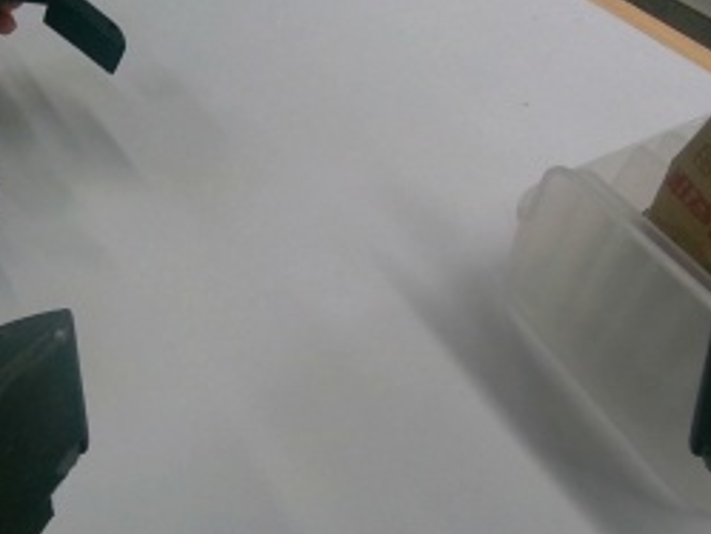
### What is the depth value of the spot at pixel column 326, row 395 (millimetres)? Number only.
251

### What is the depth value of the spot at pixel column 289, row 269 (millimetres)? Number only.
288

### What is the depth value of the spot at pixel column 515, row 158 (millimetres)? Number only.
349

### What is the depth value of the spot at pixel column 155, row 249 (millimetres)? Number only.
290

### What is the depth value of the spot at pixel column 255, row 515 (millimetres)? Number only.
219

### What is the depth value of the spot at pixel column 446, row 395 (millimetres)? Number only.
255

